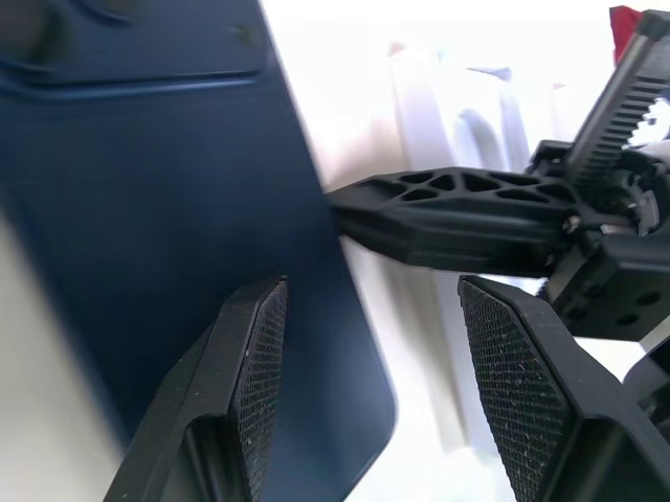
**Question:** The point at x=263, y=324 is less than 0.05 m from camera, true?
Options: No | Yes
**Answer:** No

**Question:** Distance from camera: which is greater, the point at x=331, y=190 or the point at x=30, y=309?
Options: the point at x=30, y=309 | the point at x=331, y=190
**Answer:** the point at x=331, y=190

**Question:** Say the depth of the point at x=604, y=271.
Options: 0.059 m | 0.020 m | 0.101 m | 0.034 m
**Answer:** 0.101 m

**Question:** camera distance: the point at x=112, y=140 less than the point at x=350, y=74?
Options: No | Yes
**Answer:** Yes

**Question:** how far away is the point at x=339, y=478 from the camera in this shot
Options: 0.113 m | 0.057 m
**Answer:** 0.113 m

